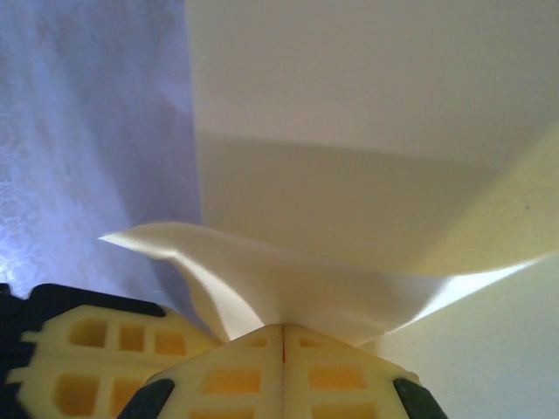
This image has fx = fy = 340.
Compute the norm of the vector from the surface at (167, 133) to the surface at (155, 267).
Somewhere around 2.2 in.
From the camera, how far is the surface at (167, 133)?
Its depth is about 4.6 in.
Estimate the distance from the camera to the surface at (48, 344).
3.5 in.
Is it the surface at (498, 362) or the surface at (115, 181) that's farther from the camera?
That's the surface at (115, 181).
Which is nearer to the camera, would you say: the surface at (155, 267) or the surface at (338, 62)?
Should be the surface at (338, 62).
Based on this photo, what's the distance between the surface at (48, 344) and the surface at (88, 150)?
They're about 3.9 in apart.
